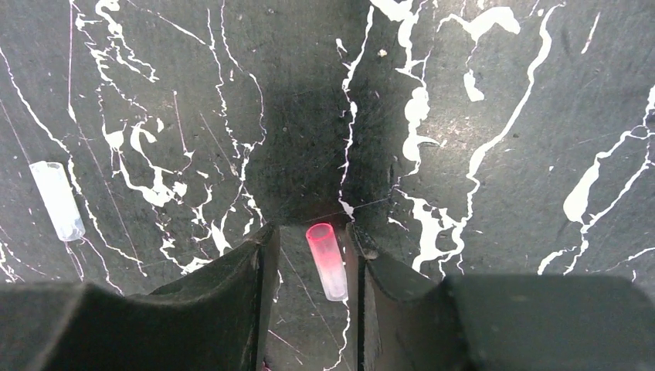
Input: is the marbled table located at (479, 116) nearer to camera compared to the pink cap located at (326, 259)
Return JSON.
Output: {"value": true}
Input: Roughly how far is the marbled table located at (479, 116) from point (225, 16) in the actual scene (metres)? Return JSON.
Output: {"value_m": 0.096}
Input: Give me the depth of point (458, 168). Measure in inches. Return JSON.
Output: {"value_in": 5.2}
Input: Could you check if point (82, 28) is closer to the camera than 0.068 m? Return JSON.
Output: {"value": false}
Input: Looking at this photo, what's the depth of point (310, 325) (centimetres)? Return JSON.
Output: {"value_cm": 19.3}
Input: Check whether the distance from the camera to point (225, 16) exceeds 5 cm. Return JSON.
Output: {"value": true}
